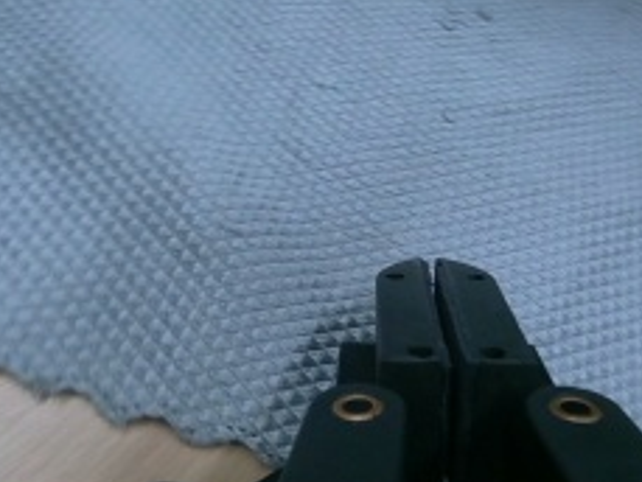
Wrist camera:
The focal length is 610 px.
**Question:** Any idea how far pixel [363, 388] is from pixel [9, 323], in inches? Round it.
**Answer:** 3 in

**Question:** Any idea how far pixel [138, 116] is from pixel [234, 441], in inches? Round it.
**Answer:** 3 in

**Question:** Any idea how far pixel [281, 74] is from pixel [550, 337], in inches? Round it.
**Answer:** 3 in

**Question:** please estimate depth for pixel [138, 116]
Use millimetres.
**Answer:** 128 mm

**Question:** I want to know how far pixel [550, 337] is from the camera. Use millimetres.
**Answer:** 112 mm

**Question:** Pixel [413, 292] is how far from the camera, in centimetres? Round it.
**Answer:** 9 cm

